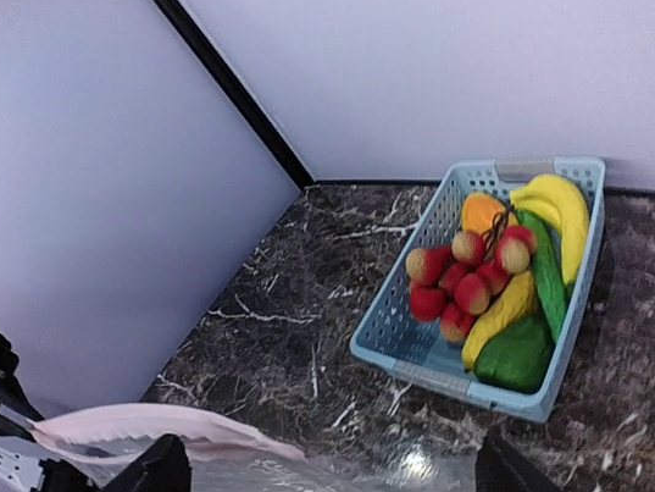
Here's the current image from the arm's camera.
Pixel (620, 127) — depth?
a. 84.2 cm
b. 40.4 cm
b
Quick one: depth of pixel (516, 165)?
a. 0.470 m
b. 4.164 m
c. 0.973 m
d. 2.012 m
a
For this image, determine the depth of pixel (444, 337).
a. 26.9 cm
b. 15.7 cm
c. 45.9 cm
c
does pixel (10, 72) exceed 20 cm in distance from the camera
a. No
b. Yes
b
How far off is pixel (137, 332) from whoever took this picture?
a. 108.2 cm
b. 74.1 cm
b
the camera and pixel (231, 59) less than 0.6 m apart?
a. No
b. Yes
a
